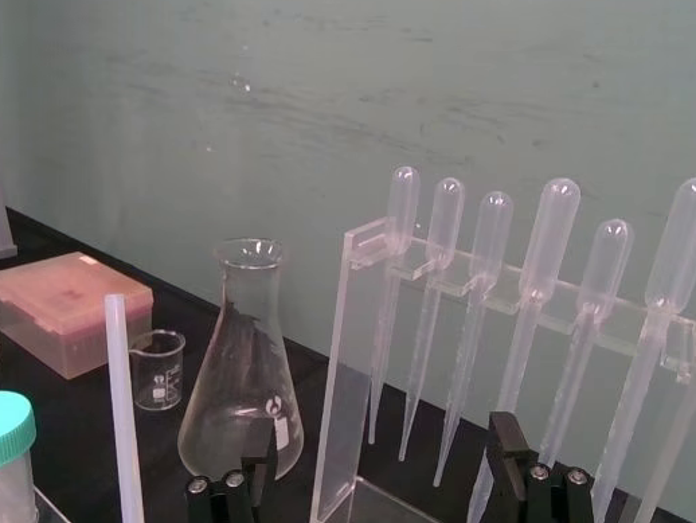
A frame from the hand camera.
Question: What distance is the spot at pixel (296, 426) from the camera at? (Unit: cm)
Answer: 35.6 cm

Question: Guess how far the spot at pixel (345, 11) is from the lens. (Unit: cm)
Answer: 68.1 cm

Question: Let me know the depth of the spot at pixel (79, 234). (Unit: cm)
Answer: 119.8 cm

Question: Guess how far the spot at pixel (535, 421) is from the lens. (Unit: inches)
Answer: 26.0 in

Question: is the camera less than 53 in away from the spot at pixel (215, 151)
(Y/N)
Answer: Y

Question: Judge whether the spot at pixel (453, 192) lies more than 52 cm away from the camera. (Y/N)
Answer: N

